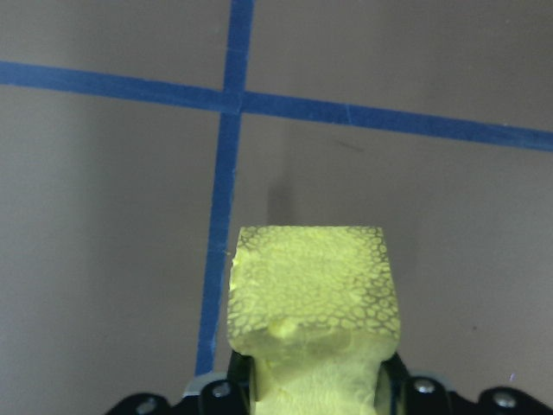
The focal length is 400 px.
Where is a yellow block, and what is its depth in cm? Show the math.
Pixel: (311, 303)
Edges: (227, 320), (400, 320)
Apparent span = 400 − 227 = 173 px
True span ≈ 5.7 cm
Depth = focal length × true span ÷ apparent span = 400 × 5.7 ÷ 173 = 13.2 cm
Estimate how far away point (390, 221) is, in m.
0.209
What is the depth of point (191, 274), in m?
0.211
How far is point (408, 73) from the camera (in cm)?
18.8
